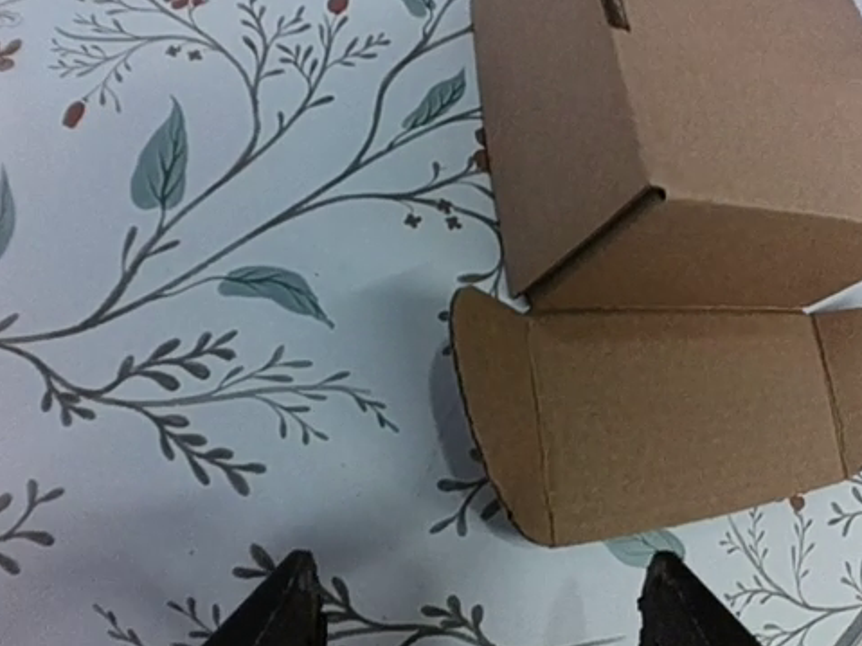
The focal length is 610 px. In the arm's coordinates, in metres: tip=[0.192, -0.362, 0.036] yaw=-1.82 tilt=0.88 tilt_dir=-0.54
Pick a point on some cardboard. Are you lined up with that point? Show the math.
Cardboard: pixel (708, 159)
Going straight down, the gripper lands at: (429, 570)
Offset right in the image ≈ 0.033 m
Offset up in the image ≈ 0.073 m
Image right, in the arm's axes = (cos(yaw), sin(yaw)) = (cos(-1.82), sin(-1.82)) = (-0.247, -0.969)
Image up, in the arm's axes = (-sin(yaw), cos(yaw)) = (0.969, -0.247)
Move = offset right × image right + offset up × image up = 0.033 × (-0.247, -0.969) + 0.073 × (0.969, -0.247) = (0.063, -0.050) m
New position = tip + move = (0.192, -0.362) + (0.063, -0.050) = (0.255, -0.412) m
Length of the move = √(0.063² + (-0.050)²) = 0.080 m
Lined up (within 0.02 m)? 0.080 ≥ 0.02, so no
